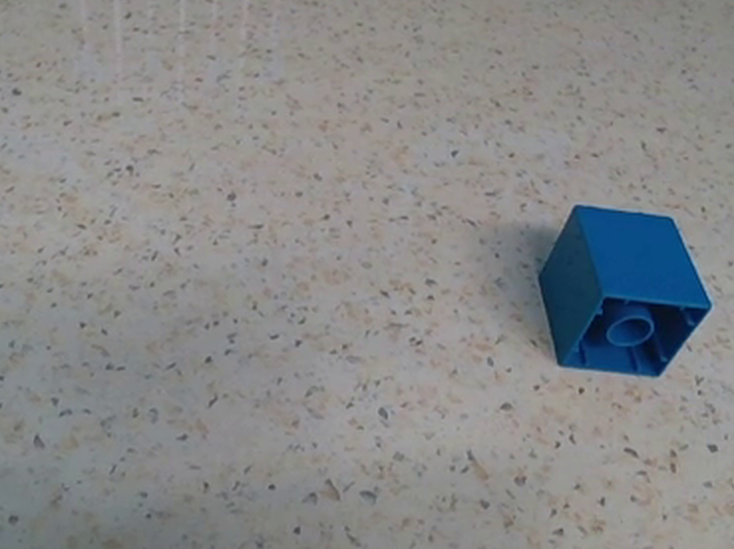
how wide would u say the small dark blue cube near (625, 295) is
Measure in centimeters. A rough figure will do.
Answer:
It measures about 5 centimeters.
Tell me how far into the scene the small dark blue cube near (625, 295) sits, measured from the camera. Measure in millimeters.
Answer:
209 millimeters, roughly.
